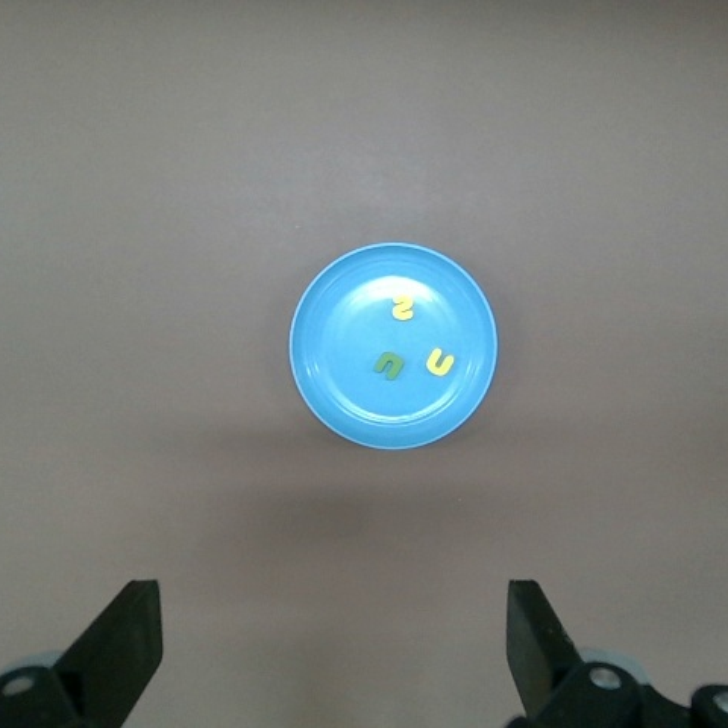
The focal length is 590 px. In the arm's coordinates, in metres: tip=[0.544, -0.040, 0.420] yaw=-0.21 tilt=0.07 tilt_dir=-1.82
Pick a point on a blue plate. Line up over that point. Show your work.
Blue plate: at (393, 329)
Going straight down, the gripper lands at: (364, 368)
Gap right in the picture ≈ 0.030 m
Gap up in the picture ≈ 0.037 m
Picture right, in the arm's axes = (cos(yaw), sin(yaw)) = (cos(-0.21), sin(-0.21)) = (0.978, -0.208)
Picture up, in the arm's axes = (-sin(yaw), cos(yaw)) = (0.208, 0.978)
Move = gap right × picture right + gap up × picture up = 0.030 × (0.978, -0.208) + 0.037 × (0.208, 0.978) = (0.037, 0.030) m
New position = tip + move = (0.544, -0.040) + (0.037, 0.030) = (0.581, -0.010) m
Length of the move = √(0.037² + 0.030²) = 0.048 m
Already lined up (within 0.02 m)? 0.048 ≥ 0.02, so no
